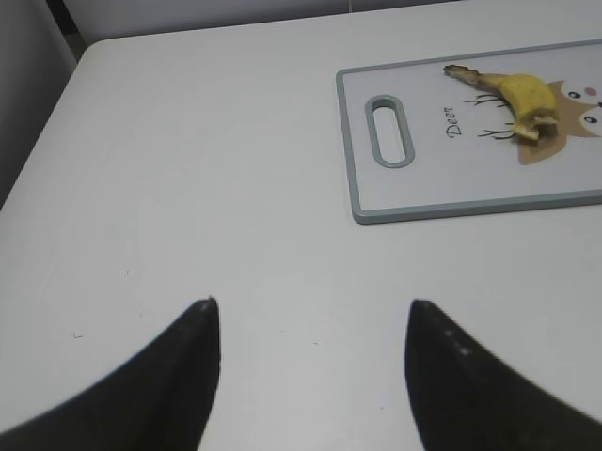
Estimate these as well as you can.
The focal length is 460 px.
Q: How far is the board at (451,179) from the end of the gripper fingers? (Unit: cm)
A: 34.8 cm.
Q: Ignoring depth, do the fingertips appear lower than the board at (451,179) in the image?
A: Yes.
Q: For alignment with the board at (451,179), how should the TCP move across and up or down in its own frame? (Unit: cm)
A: Right by 13.5 cm and down by 5.1 cm.
